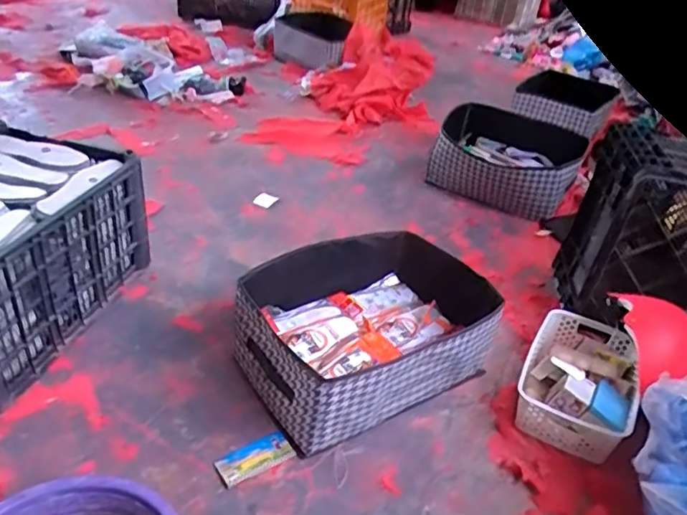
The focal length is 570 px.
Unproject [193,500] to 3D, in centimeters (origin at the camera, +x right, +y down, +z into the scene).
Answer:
(-22.9, 37.2, 87.9)

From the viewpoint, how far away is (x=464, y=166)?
1713mm

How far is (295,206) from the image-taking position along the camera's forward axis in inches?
65.26

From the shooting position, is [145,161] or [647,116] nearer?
[145,161]

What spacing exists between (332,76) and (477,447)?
170.2 cm

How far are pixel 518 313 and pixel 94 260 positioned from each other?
93.0 cm

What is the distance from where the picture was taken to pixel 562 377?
1053 millimetres

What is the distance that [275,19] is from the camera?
101.33 inches

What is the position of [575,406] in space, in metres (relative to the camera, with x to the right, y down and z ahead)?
(0.407, 0.261, 1.008)

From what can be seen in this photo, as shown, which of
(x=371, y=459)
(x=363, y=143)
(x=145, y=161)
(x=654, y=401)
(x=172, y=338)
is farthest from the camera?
(x=363, y=143)

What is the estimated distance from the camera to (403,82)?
8.395 ft

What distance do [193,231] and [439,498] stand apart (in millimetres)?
889

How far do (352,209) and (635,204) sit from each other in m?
0.801

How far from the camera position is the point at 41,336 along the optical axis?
3.427ft

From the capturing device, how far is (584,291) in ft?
3.960

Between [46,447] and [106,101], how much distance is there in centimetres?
140.8

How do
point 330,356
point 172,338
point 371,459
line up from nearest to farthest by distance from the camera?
1. point 371,459
2. point 330,356
3. point 172,338

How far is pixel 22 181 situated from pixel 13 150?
0.079 metres

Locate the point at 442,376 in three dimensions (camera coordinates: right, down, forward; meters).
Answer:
(0.178, 0.214, 1.035)

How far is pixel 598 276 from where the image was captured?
117.5cm

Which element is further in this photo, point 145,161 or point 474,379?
point 145,161

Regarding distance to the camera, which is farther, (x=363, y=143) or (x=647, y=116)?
(x=647, y=116)

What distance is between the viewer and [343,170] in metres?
1.829
